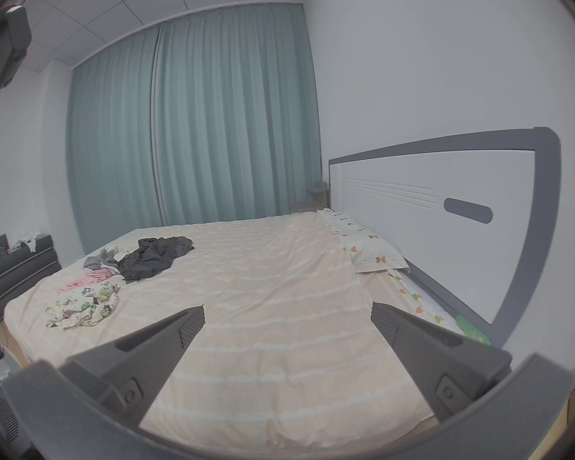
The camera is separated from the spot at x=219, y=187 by 171 centimetres.
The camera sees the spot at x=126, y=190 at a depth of 154 centimetres.
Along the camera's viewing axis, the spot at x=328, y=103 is 126 centimetres out.
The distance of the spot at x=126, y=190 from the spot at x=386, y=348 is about 248 centimetres.
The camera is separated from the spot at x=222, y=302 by 51 centimetres.
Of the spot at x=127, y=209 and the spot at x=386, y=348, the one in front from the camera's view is the spot at x=386, y=348.
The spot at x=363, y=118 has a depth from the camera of 80 centimetres.
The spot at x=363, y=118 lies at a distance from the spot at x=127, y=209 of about 244 centimetres.
